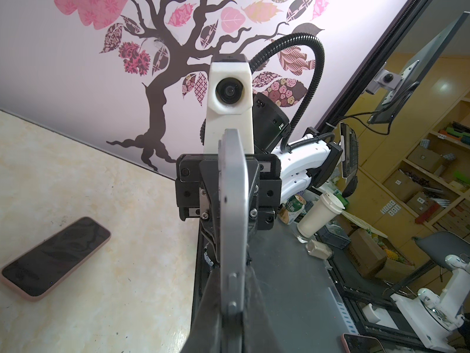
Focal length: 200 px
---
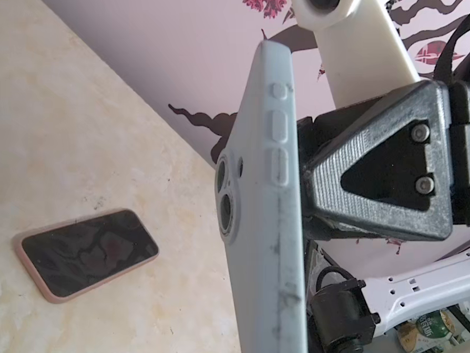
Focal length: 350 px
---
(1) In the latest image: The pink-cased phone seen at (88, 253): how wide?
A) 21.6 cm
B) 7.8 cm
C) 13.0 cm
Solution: B
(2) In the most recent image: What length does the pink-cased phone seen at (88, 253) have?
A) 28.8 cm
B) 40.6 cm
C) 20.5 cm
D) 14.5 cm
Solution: D
